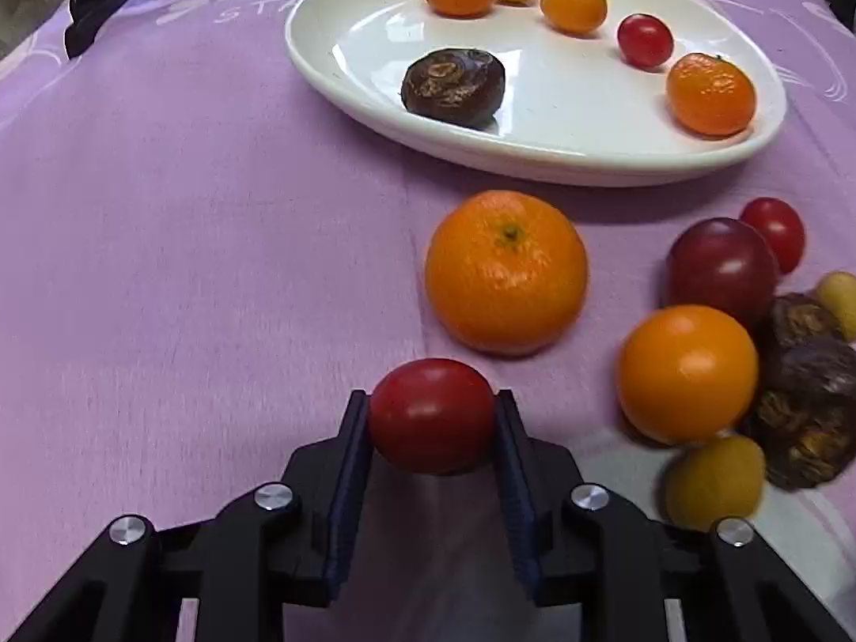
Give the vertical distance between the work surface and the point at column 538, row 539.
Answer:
It's 0.043 m up.
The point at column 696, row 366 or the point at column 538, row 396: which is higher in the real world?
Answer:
The point at column 696, row 366 is higher.
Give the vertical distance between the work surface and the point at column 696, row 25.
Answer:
It's 0.020 m up.
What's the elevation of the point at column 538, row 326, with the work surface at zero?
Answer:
It's 0.020 m up.
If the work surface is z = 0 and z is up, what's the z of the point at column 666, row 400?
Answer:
Its height is 0.024 m.
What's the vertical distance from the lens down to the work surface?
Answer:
It's 0.127 m up.
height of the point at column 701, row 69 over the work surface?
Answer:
It's 0.036 m up.
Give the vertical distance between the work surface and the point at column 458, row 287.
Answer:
Its height is 0.027 m.
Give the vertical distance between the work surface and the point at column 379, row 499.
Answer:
Its height is 0.000 m.
